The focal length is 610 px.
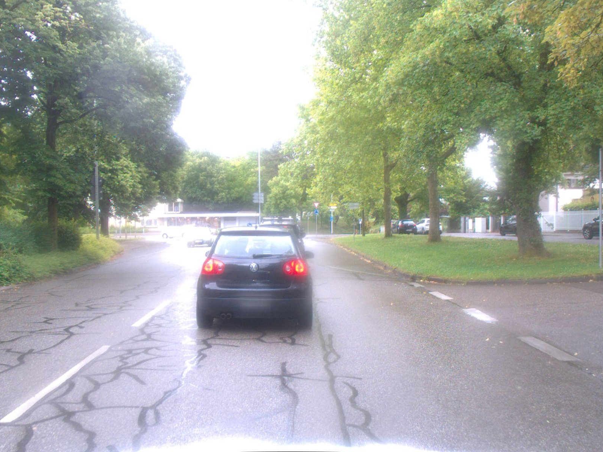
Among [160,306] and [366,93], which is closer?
[160,306]

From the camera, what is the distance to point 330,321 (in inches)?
383

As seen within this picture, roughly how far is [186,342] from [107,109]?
20690mm

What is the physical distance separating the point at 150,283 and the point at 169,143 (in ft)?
36.6

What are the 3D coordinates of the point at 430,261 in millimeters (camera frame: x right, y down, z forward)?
(4513, 1184, 21456)

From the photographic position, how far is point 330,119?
3146cm

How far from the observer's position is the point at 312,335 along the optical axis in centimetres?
855

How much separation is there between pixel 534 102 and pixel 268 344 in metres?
13.6

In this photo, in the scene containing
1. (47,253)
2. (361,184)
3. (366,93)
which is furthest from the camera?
(361,184)

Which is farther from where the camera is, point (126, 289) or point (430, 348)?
point (126, 289)

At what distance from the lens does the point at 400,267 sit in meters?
20.6

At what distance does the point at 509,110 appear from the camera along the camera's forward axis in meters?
15.8

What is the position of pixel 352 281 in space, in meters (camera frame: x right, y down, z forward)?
(1.40, 1.45, 16.75)

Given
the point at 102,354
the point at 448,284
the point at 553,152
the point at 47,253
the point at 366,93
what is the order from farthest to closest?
the point at 366,93 > the point at 553,152 > the point at 47,253 > the point at 448,284 > the point at 102,354

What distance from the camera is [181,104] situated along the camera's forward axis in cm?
2523

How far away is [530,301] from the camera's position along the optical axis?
468 inches

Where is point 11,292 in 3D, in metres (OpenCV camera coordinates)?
(-7.15, 1.56, 14.87)

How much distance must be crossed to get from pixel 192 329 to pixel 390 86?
1006cm

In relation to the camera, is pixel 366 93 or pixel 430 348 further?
pixel 366 93

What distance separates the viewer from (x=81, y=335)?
328 inches

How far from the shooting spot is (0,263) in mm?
16873

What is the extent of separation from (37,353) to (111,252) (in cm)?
2560

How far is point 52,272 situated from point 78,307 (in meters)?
8.49
